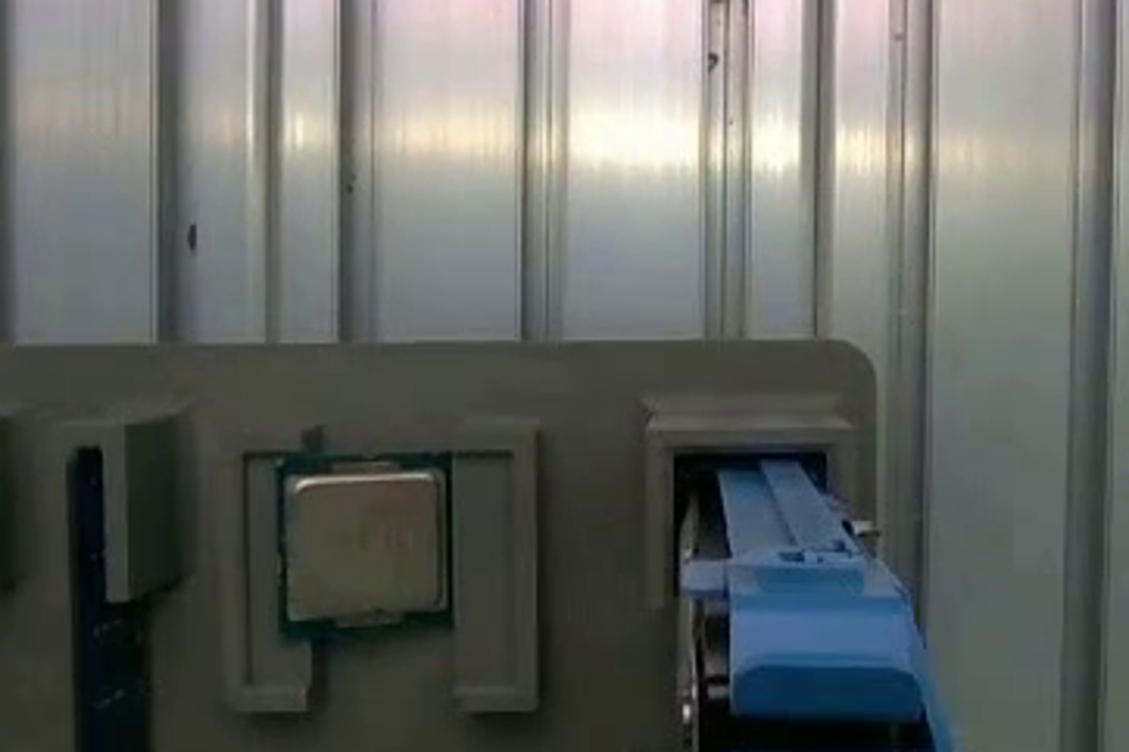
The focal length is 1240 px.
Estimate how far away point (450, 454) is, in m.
0.259
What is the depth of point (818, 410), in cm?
25.7
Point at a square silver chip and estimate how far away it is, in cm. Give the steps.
Pixel: (363, 525)
Opposite edges: (285, 542), (444, 542)
Apparent size = 444 - 285 = 159 px
Physical size ≈ 3.2 cm
Distance = focal length * physical size / apparent size = 1240 * 3.2 / 159 = 25.0 cm
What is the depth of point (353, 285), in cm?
27.1
